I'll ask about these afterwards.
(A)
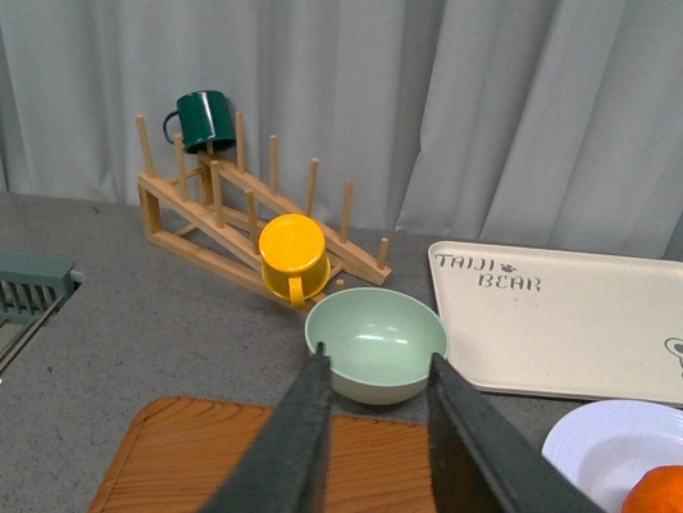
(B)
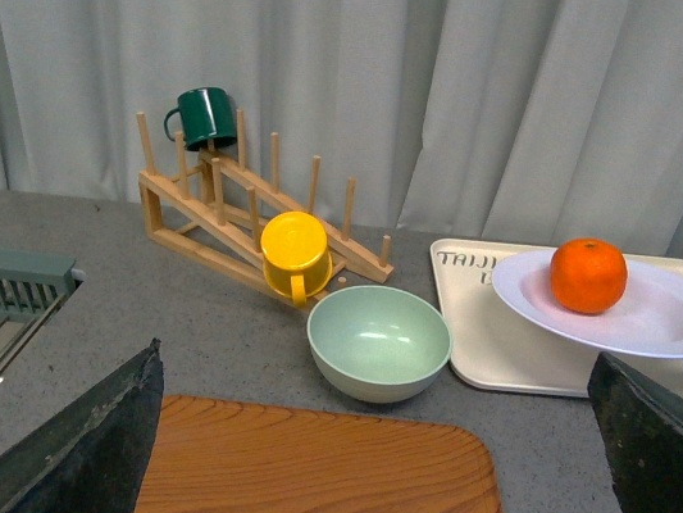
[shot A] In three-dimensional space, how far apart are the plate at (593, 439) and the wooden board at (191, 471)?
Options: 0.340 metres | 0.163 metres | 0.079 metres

0.340 metres

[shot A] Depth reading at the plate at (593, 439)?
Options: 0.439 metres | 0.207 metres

0.439 metres

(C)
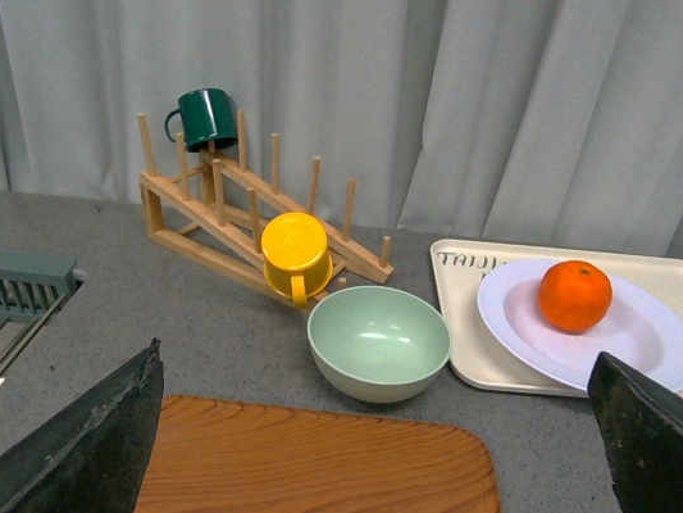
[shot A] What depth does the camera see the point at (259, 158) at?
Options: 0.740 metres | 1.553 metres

0.740 metres

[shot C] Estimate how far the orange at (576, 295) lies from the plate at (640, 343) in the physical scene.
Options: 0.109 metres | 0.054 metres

0.109 metres

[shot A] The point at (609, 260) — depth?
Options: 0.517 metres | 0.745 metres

0.745 metres

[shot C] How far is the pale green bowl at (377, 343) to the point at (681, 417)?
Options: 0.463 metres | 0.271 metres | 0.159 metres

0.463 metres

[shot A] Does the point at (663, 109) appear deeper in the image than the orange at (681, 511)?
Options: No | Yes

Yes

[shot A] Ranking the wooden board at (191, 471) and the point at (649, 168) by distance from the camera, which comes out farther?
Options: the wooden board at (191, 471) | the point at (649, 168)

the point at (649, 168)

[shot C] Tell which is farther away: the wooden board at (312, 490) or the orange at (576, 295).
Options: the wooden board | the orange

the orange

